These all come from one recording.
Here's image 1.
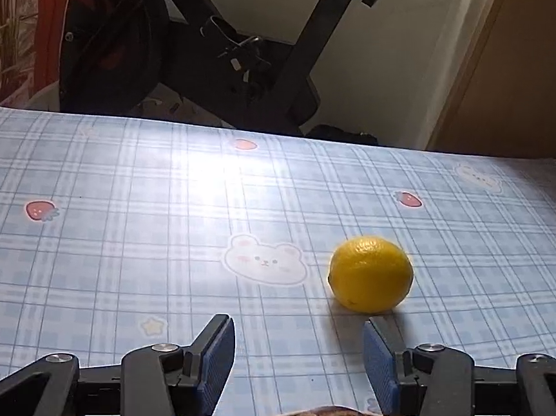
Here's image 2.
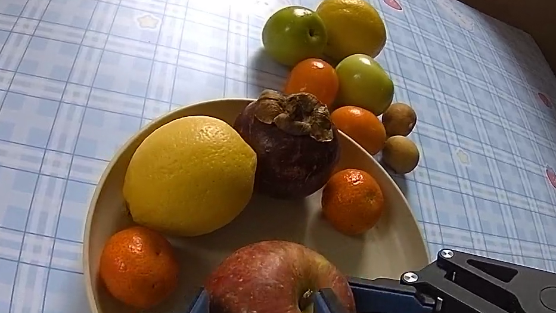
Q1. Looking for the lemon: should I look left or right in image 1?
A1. Right.

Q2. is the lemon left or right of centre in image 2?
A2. Left.

